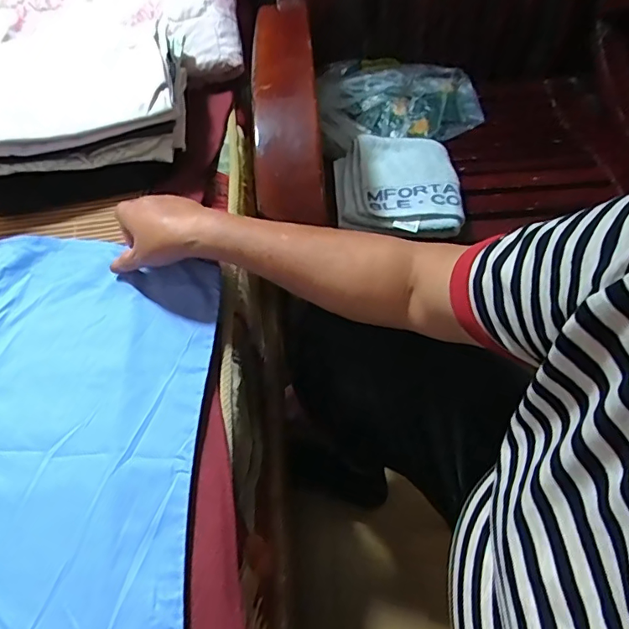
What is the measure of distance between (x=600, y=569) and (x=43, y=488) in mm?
436

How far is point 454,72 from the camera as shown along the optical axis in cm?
91.6

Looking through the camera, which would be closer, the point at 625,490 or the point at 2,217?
the point at 625,490

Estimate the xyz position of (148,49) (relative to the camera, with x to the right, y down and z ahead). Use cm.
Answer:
(-20.0, -31.8, 60.4)

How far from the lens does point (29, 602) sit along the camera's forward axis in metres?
0.402

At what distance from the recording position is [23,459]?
466 millimetres

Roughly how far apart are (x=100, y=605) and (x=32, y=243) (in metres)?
0.397

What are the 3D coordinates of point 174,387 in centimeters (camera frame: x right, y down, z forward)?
(-14.0, 7.2, 50.1)

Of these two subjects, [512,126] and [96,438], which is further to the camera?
[512,126]

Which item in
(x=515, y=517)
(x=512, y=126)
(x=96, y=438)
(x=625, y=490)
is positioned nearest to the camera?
(x=625, y=490)

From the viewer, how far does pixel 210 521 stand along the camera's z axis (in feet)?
1.426

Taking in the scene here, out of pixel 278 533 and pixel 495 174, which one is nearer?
pixel 278 533

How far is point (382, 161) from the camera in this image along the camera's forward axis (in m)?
0.771

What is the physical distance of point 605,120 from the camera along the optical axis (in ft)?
2.913

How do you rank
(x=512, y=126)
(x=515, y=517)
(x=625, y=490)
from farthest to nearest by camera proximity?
(x=512, y=126), (x=515, y=517), (x=625, y=490)

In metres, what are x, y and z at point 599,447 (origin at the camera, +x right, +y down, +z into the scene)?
(0.152, 0.071, 0.269)

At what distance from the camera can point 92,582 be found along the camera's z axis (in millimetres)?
406

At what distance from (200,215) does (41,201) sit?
10.53 inches

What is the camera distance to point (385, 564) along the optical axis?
0.792 m

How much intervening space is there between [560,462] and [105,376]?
1.369ft

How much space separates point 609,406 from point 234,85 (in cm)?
66.6

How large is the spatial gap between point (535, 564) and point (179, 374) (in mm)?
351

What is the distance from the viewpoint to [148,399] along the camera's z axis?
49.6 cm
